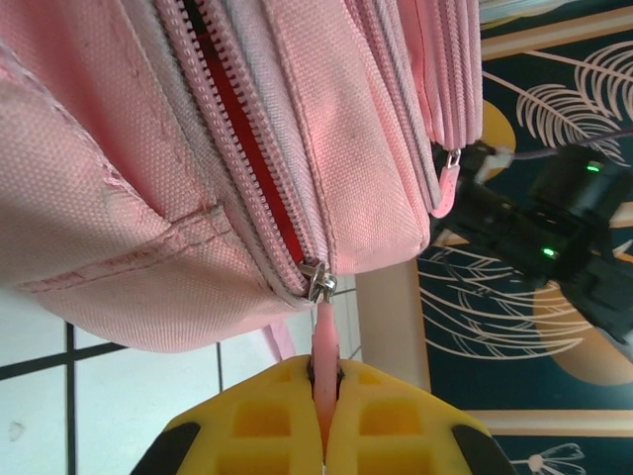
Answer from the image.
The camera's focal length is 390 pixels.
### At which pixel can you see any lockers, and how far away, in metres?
I can't see the lockers here.

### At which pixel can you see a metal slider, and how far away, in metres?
(318, 282), 0.110 m

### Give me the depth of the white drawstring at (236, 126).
I don't see the white drawstring anywhere in the frame.

